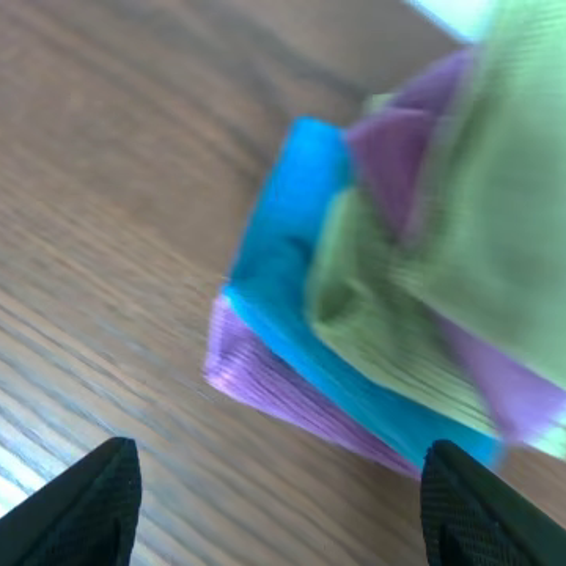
(1) Sideways distance, fingertips to the green cloth at [374, 324] in cm? Round it.
Solution: 4 centimetres right, approximately.
(2) how far is the green cloth at [374, 324] in front of gripper along the direction its pointing
Measure in cm. Round it.
Solution: Roughly 9 centimetres.
